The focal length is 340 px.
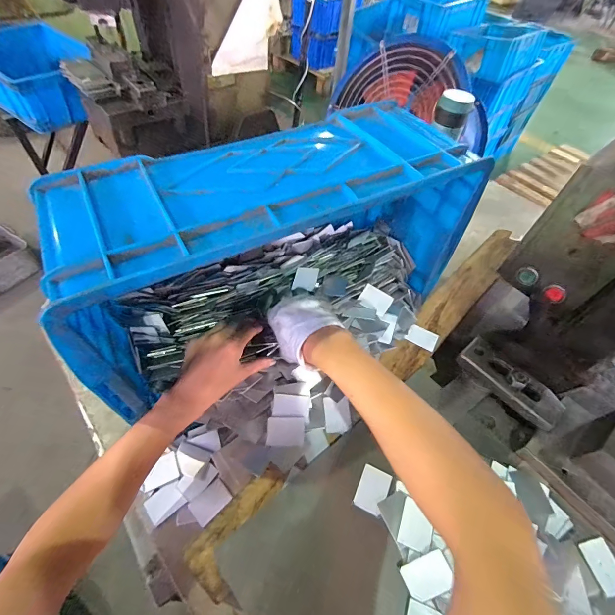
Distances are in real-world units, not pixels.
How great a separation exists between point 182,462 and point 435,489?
1.110 feet

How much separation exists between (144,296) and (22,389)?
118.9 centimetres

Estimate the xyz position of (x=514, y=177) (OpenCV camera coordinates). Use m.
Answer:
(1.280, -0.805, 2.110)

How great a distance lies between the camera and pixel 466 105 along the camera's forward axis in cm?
64.5

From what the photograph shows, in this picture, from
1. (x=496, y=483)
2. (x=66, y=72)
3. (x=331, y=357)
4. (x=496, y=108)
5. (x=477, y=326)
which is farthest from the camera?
(x=496, y=108)

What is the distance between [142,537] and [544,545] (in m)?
0.46

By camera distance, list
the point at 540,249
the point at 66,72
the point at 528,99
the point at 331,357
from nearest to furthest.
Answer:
the point at 331,357 < the point at 540,249 < the point at 66,72 < the point at 528,99

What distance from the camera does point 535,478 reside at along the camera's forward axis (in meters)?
0.41

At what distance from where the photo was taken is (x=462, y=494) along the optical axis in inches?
8.56

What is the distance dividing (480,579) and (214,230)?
0.29 m

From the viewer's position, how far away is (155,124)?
1.04 m

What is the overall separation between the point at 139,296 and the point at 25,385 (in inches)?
47.40

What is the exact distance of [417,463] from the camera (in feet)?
0.79

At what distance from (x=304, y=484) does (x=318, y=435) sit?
0.198 feet

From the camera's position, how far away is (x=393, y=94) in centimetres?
106.5

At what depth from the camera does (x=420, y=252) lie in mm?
519

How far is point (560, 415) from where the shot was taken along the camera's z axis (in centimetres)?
43.3

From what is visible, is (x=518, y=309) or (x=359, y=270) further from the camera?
(x=518, y=309)

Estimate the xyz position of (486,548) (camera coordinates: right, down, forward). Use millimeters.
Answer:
(104, 140, 198)

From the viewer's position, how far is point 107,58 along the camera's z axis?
3.328ft

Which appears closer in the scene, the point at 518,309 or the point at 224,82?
the point at 518,309

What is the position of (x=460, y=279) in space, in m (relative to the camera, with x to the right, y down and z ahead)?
(0.280, -0.051, 0.622)
